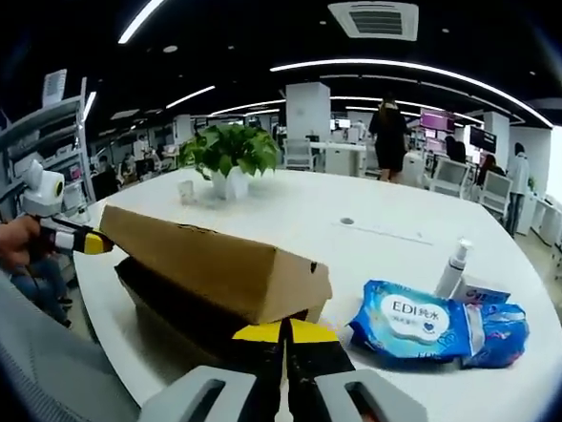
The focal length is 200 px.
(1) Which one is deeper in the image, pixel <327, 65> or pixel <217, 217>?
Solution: pixel <327, 65>
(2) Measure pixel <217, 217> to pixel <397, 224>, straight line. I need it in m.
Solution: 0.55
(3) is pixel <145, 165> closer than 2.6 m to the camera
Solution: No.
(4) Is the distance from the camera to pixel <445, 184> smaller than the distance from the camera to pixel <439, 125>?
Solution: Yes.
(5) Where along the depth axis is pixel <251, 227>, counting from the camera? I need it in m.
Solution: 0.53
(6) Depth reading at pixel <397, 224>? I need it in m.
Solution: 0.52
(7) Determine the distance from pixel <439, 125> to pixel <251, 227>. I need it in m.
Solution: 3.37
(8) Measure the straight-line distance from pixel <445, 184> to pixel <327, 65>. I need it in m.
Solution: 3.93
